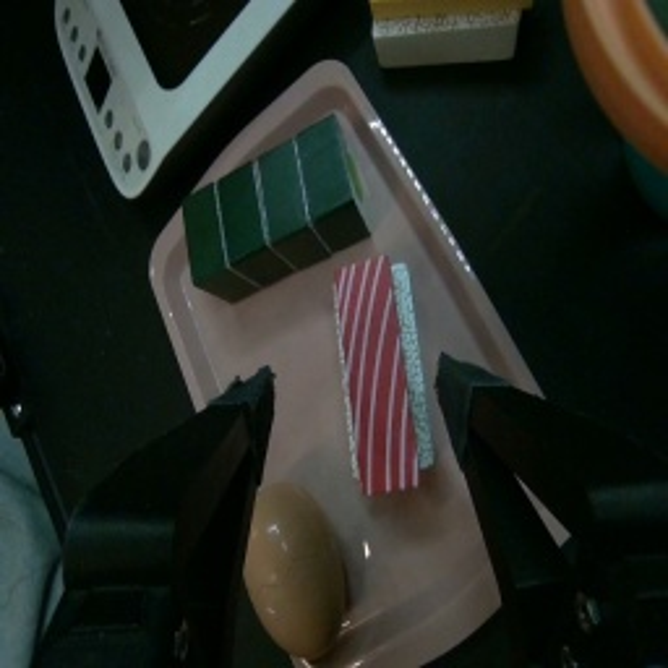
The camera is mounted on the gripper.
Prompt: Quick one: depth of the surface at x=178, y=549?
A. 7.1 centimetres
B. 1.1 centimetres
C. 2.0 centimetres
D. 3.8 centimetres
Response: A. 7.1 centimetres

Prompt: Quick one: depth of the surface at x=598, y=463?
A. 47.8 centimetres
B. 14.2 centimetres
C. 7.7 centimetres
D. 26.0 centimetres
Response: C. 7.7 centimetres

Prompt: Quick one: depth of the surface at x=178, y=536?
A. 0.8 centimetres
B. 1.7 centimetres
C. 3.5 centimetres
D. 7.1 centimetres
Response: D. 7.1 centimetres

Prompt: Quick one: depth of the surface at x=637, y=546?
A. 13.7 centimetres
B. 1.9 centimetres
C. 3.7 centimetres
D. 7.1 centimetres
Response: D. 7.1 centimetres

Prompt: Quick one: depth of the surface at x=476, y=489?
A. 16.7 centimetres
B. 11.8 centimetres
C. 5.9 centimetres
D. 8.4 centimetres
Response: B. 11.8 centimetres

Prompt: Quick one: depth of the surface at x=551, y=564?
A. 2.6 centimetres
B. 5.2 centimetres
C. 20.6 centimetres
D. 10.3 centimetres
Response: D. 10.3 centimetres

